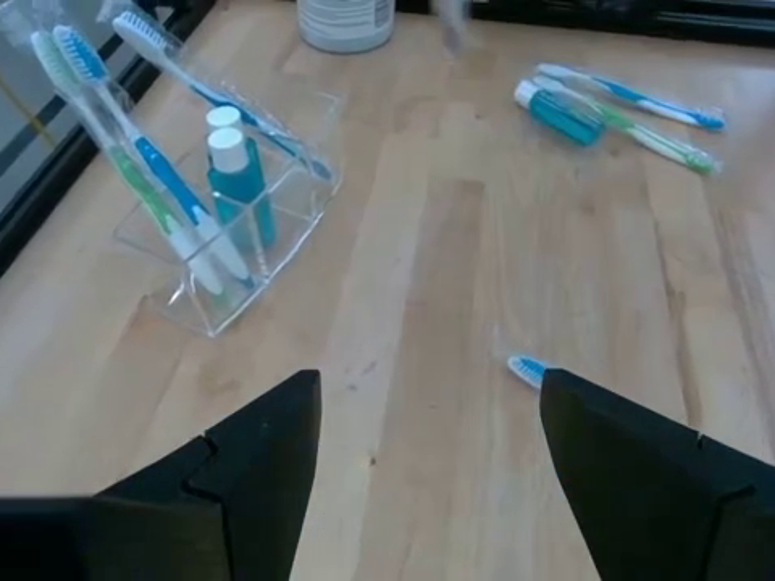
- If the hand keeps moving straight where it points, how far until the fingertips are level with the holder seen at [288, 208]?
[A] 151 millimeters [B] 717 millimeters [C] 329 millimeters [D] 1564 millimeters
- C
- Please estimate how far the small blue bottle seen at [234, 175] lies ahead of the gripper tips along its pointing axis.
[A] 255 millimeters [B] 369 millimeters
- A
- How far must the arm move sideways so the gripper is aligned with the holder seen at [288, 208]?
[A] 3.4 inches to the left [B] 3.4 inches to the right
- A
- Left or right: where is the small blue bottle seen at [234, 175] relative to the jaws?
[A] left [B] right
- A
